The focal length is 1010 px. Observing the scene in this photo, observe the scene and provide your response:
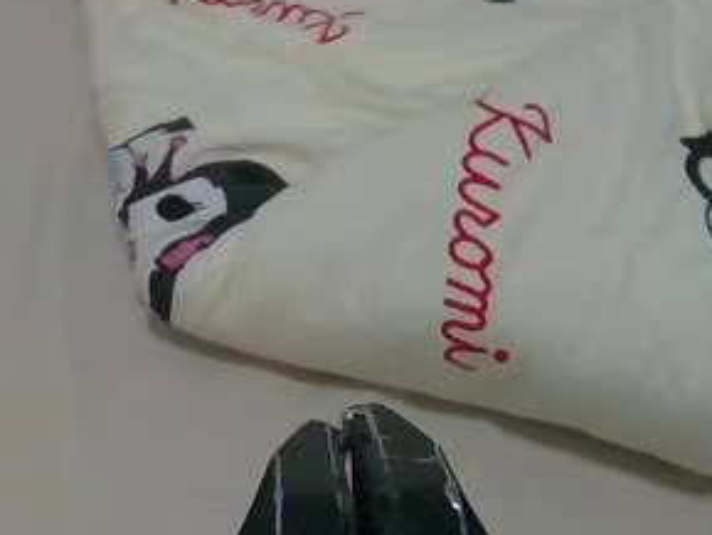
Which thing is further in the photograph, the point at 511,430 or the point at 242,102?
the point at 242,102

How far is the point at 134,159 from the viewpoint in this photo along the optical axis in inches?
23.34

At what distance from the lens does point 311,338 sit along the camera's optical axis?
50.2 cm

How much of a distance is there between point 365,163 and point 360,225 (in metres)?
0.038

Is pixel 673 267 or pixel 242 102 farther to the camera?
pixel 242 102

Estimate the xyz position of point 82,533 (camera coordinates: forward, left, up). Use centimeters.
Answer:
(46.8, 13.0, -12.7)

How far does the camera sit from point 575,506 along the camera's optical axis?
1.551 ft

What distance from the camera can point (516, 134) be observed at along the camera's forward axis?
1.673 ft

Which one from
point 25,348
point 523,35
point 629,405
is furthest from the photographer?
point 523,35

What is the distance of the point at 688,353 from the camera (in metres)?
0.449

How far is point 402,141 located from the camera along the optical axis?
517mm

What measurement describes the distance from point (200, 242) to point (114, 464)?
4.80 inches

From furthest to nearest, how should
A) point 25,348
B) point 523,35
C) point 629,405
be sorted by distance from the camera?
point 523,35, point 25,348, point 629,405

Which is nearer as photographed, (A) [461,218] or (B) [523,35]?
(A) [461,218]

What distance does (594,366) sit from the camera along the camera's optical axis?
0.459 m

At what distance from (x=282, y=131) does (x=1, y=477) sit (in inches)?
9.81

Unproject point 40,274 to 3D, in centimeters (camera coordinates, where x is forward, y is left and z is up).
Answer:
(58.5, 18.7, -0.5)

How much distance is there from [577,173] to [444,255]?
3.13 inches

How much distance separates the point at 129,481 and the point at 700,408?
0.267 metres

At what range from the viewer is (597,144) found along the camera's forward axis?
51.3 centimetres

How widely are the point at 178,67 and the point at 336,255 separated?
225 millimetres

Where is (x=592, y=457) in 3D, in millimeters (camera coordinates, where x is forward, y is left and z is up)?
(493, -112, -91)

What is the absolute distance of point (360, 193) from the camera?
19.82 inches
